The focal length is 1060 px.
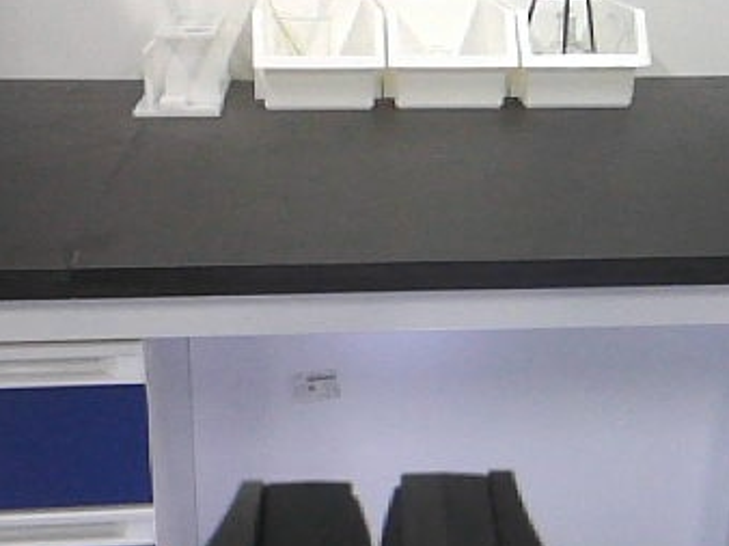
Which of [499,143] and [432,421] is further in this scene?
[432,421]

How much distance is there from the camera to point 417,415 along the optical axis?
1.233m

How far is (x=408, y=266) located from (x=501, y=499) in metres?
0.672

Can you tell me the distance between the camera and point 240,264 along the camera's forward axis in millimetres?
771

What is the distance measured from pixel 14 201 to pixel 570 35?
0.734m

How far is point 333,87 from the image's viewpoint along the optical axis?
49.31 inches

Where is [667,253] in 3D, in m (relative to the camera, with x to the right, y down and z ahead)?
(0.227, -0.014, 0.798)

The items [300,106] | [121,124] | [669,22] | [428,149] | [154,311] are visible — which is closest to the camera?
[154,311]

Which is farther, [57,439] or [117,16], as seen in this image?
[117,16]

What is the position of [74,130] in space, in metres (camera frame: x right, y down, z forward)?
(-0.312, -0.153, 1.151)

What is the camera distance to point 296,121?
1.192 meters

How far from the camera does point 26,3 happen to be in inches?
55.18

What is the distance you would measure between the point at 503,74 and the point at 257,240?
546 mm

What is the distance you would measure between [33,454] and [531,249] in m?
0.416

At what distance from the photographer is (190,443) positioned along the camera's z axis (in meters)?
1.190

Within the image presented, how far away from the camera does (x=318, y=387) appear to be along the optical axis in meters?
1.212

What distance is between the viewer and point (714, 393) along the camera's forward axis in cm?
125.4

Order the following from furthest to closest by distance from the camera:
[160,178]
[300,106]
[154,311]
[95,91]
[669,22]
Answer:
1. [669,22]
2. [95,91]
3. [300,106]
4. [160,178]
5. [154,311]

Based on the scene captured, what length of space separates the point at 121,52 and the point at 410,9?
1.283 ft

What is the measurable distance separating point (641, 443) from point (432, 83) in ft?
1.629

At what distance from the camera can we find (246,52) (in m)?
1.443

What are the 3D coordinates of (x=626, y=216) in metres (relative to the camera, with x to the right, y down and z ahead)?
(0.218, -0.047, 0.884)
